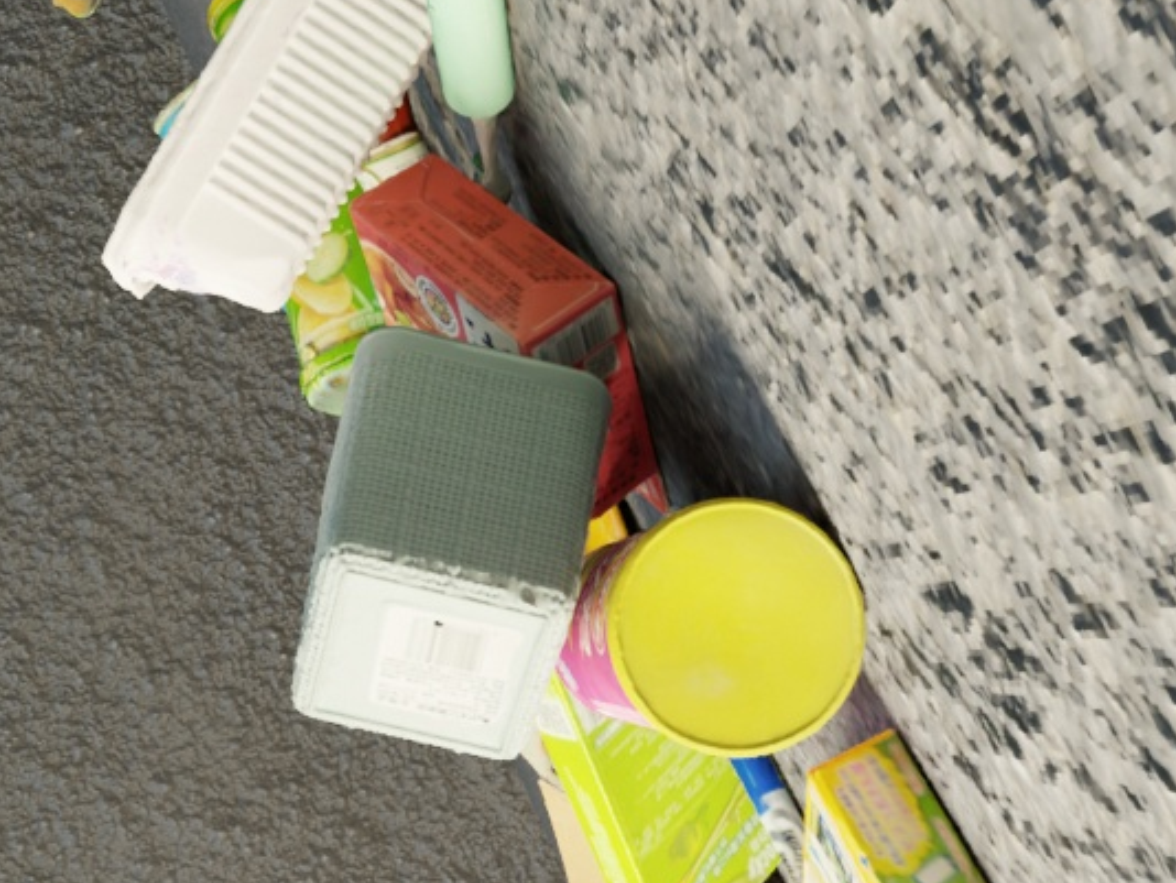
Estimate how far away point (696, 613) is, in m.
0.619
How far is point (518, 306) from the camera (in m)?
0.745
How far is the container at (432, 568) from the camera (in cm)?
66.8
